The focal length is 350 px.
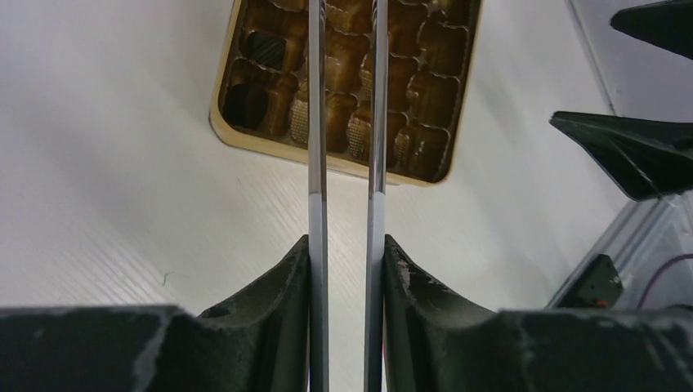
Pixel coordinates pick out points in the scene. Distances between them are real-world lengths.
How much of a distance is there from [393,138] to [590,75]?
33.3cm

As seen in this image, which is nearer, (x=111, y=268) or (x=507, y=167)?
(x=111, y=268)

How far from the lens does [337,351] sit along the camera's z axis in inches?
12.08

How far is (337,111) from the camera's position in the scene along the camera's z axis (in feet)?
0.835

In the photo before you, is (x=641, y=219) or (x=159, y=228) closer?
(x=159, y=228)

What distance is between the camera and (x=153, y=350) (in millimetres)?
32

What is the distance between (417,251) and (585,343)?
30.9 cm

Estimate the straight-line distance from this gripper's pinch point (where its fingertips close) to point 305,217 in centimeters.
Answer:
14.5

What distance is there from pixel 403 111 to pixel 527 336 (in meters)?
0.243

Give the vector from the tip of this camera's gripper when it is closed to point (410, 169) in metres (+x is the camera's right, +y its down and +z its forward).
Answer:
(0.047, -0.040, 0.123)

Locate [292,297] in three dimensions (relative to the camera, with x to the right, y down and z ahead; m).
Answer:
(-0.014, 0.024, 0.083)

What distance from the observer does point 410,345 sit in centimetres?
6.3

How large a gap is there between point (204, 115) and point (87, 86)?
7.1cm

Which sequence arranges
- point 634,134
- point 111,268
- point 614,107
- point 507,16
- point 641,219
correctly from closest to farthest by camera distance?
point 634,134 < point 111,268 < point 507,16 < point 614,107 < point 641,219

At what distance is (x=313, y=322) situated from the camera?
10.8 centimetres

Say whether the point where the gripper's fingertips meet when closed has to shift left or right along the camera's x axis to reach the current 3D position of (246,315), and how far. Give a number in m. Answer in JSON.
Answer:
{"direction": "left", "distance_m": 0.019}

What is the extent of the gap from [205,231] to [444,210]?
21.8 centimetres

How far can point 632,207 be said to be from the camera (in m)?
0.486

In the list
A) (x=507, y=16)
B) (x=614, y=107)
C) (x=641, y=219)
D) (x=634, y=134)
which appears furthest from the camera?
(x=641, y=219)

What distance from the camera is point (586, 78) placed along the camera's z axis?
0.432 metres

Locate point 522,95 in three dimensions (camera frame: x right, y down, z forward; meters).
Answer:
(0.188, -0.113, 0.387)

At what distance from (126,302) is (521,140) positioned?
397 millimetres

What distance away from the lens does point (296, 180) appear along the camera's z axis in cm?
28.4

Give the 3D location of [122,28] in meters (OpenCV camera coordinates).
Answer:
(-0.151, -0.111, 0.230)

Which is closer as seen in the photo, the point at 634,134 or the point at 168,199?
the point at 634,134

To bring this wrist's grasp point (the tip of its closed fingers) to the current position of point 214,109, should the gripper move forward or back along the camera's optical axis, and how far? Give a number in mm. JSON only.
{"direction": "forward", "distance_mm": 55}

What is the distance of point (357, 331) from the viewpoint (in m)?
0.314
